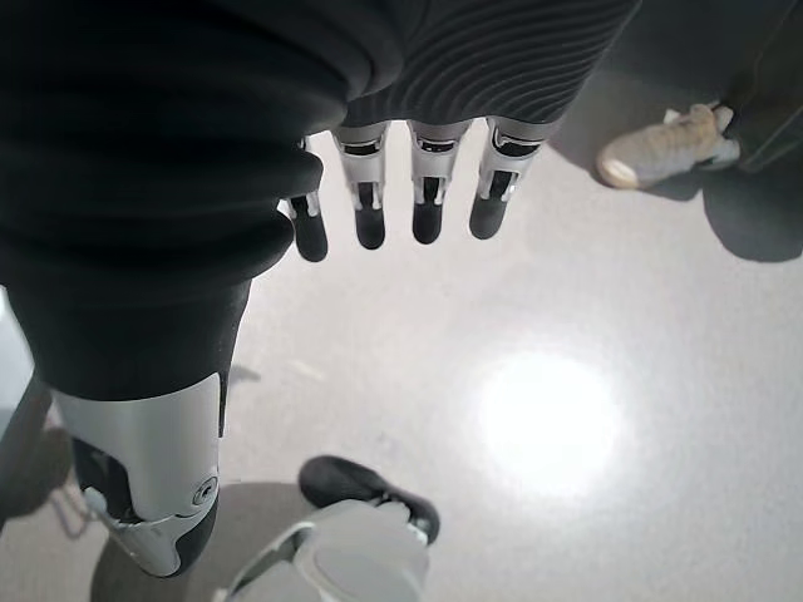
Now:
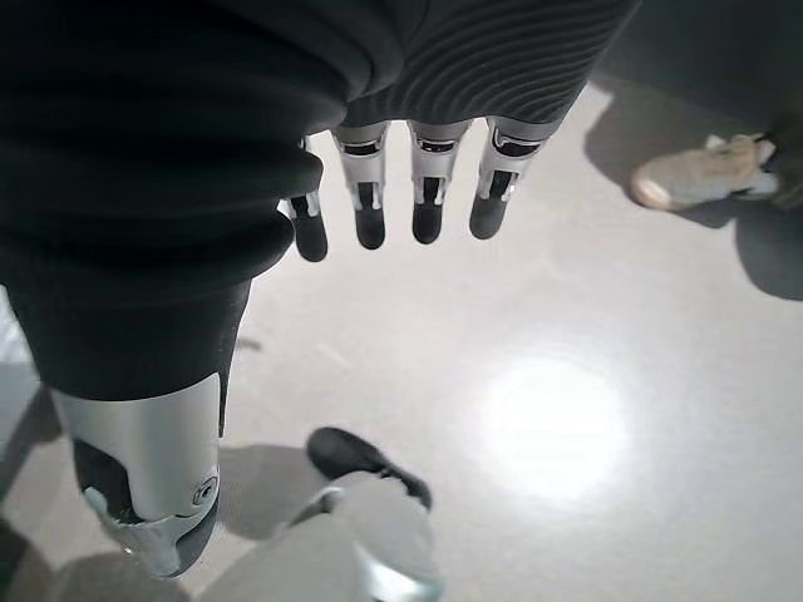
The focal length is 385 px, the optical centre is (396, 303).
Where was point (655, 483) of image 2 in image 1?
[664, 466]
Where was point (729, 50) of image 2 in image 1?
[673, 25]
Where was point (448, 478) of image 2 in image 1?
[453, 492]
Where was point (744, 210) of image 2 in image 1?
[710, 179]
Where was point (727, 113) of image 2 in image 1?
[679, 86]
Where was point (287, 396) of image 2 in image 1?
[272, 429]
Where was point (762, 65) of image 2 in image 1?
[706, 37]
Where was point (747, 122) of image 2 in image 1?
[699, 91]
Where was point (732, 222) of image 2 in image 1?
[700, 193]
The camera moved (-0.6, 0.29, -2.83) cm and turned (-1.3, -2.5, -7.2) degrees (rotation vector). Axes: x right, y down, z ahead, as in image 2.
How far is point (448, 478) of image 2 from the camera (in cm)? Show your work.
In image 1: (453, 492)
Lens distortion: small
With the camera's turn undone = (453, 492) rotated by (1.3, 2.5, 7.2) degrees = (446, 489)
Parallax in y = 489 - 478 = 11 px
Pixels from centre = 489 - 303 = 186 px
Depth = (focal length * move down - pixels from centre * move ahead) / parallax = (385 * 0.29 - 186 * (-2.83)) / 11 = (111.65 - (-526.38)) / 11 = 638.03 / 11 = 58.0 cm
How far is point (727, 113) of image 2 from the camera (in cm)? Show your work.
In image 1: (679, 86)
Lens distortion: small
With the camera's turn undone = (679, 86) rotated by (1.3, 2.5, 7.2) degrees = (737, 107)
Parallax in x = 737 - 727 = 10 px
Pixels from centre = 737 - 396 = 341 px
Depth = (focal length * move right - pixels from centre * move ahead) / parallax = (385 * (-0.6) - 341 * (-2.83)) / 10 = (-231 - (-965.03)) / 10 = 734.03 / 10 = 73.4 cm
